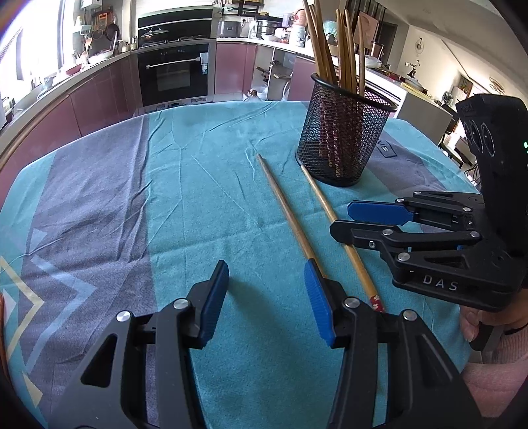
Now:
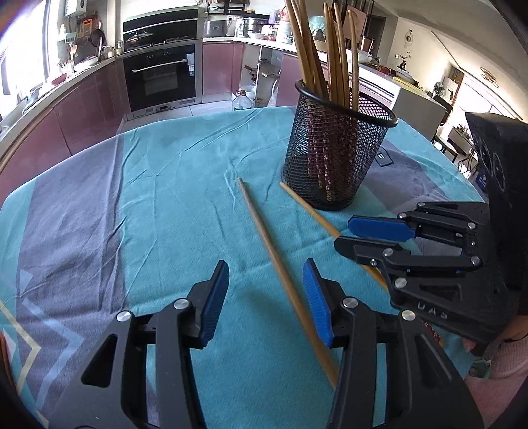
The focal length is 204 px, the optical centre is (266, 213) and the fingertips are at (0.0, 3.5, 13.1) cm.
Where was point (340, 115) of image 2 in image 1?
[348, 103]
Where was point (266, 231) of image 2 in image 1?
[283, 196]
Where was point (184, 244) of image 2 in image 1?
[208, 203]
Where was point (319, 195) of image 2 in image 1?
[329, 171]
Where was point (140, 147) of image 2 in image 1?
[165, 125]
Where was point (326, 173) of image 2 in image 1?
[336, 152]
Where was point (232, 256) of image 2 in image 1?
[252, 214]
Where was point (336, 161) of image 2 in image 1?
[344, 143]
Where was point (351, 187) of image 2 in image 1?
[357, 166]
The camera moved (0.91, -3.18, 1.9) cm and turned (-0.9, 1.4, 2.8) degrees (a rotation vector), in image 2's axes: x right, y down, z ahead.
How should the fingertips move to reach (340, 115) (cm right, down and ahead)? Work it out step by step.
Match in image 1: (348, 103)
Lens distortion: too large to triangulate
Depth by eye ≈ 11.7 cm
Right of the camera ≈ 4.9 cm
Down from the camera ≈ -6.5 cm
From the fingertips = (right, down, depth) - fingertips = (4.9, -6.5, 11.7) - (0.0, 3.5, 13.1) = (4.9, -10.0, -1.4) cm
If I closed now, would that point be between the fingertips? no
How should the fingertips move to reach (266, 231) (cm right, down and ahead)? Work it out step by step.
Match in image 1: (283, 196)
Lens distortion: small
Without the rotation = (283, 196) rotated by (0.9, -1.4, -2.8) degrees = (277, 192)
Shift in y = 192 - 231 = -39 px
Pixels from centre = 192 - 213 = -21 px
Depth = (focal length * move down - pixels from centre * move ahead) / shift = (204 * (-3.18) - (-21) * 1.9) / (-39) = (-648.72 - (-39.9)) / (-39) = -608.82 / (-39) = 15.6 cm
Right of the camera = (x - centre x) * depth / focal length = (266 - 266) * 15.6 / 204 = 0.0 cm
Down from the camera = (y - centre y) * depth / focal length = (231 - 213) * 15.6 / 204 = 1.4 cm
From the fingertips = (right, down, depth) - fingertips = (0.0, 1.4, 15.6) - (0.0, 3.5, 13.1) = (0.0, -2.1, 2.5) cm
If I closed now, would that point be between the fingertips? no
